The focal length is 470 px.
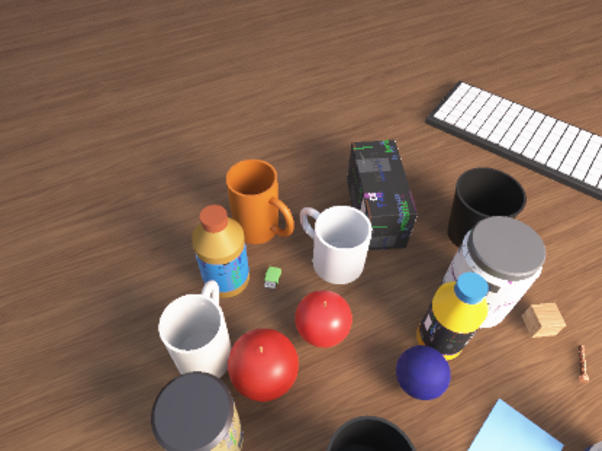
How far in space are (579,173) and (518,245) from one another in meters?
0.305

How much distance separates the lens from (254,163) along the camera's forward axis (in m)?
0.617

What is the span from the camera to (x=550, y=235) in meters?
0.676

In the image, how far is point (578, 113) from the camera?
2.745ft

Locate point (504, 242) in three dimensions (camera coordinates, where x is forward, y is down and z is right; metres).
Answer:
(0.512, 0.018, 0.217)

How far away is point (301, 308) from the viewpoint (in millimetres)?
544

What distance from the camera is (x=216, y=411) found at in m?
0.415

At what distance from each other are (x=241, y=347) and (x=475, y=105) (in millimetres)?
590

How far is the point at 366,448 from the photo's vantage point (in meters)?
0.498

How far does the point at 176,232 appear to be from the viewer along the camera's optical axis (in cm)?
66.7

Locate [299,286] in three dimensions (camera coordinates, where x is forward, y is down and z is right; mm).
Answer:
(619, 80, -3)

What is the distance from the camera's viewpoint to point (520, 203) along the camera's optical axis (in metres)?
0.603

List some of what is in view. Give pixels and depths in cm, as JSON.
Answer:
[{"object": "box", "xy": [382, 193], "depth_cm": 61.6}, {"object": "cube", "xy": [543, 319], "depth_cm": 56.4}, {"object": "mug", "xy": [257, 206], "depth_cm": 59.3}]
